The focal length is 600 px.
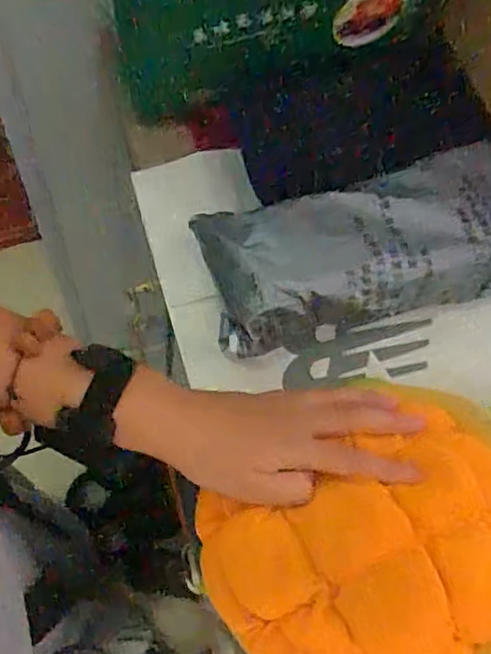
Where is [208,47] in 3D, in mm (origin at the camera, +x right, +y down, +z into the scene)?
(-33, -227, 510)

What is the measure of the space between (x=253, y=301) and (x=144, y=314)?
8.81 inches

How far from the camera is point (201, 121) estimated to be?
1.928 ft

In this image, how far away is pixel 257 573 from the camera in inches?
14.16

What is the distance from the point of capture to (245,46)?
52.2cm

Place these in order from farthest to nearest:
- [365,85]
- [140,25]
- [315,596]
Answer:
[365,85]
[140,25]
[315,596]

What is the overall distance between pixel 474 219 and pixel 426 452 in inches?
7.52

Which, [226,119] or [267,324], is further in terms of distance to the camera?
[226,119]

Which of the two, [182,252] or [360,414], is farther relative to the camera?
[182,252]

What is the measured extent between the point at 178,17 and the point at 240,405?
31.1cm

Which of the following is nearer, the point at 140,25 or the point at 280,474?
the point at 280,474

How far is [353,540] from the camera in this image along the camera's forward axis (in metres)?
0.359

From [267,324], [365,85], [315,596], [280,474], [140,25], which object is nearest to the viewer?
[315,596]

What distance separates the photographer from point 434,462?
0.394 m

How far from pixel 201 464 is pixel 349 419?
10.5 cm

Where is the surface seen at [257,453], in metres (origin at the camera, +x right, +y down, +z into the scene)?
(0.006, 0.082, 0.382)

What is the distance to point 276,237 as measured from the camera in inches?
18.03

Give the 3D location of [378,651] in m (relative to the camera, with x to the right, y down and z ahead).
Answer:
(0.071, 0.178, 0.323)

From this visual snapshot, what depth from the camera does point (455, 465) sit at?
1.296 feet

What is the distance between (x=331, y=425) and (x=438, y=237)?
6.74 inches

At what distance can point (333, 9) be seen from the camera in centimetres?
51.2

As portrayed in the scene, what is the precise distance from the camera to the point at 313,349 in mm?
504

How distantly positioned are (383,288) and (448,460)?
0.131 metres
